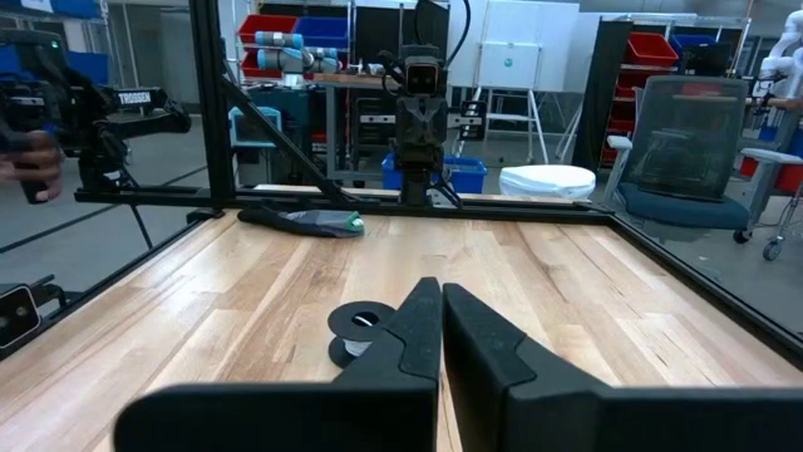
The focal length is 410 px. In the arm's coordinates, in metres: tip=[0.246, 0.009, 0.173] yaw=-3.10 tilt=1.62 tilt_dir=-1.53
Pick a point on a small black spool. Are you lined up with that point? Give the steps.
Small black spool: pixel (358, 313)
Where the gripper would land if lowered vertically: below the picture
Gap right in the picture ≈ -0.050 m
Gap up in the picture ≈ 0.242 m
Picture right, in the arm's axes = (cos(yaw), sin(yaw)) = (cos(-3.10), sin(-3.10)) = (-0.999, -0.042)
Picture up, in the arm's axes = (-sin(yaw), cos(yaw)) = (0.042, -0.999)
Move = gap right · picture right + gap up · picture up = -0.050 · (-0.999, -0.042) + 0.242 · (0.042, -0.999) = (0.060, -0.240) m
Goal = tip + move = (0.246, 0.009) + (0.060, -0.240) = (0.306, -0.231) m
Length of the move = √(0.060² + (-0.240)²) = 0.247 m
Lined up (within 0.02 m)? 0.247 ≥ 0.02, so no
